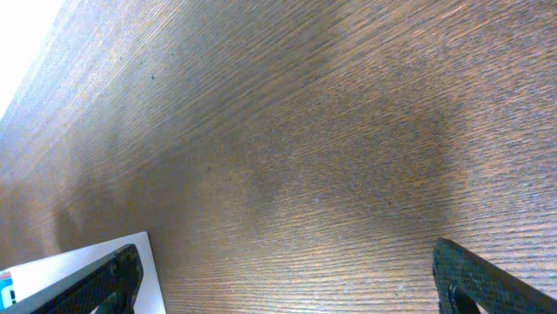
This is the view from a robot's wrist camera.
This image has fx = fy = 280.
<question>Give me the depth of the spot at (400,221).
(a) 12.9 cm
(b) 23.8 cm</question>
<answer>(a)</answer>
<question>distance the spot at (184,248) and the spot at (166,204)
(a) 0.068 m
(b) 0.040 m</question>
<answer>(b)</answer>
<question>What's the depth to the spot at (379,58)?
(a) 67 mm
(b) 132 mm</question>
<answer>(b)</answer>
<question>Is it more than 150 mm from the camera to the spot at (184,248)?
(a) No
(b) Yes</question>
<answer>(b)</answer>
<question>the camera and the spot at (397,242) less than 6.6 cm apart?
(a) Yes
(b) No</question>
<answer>(b)</answer>
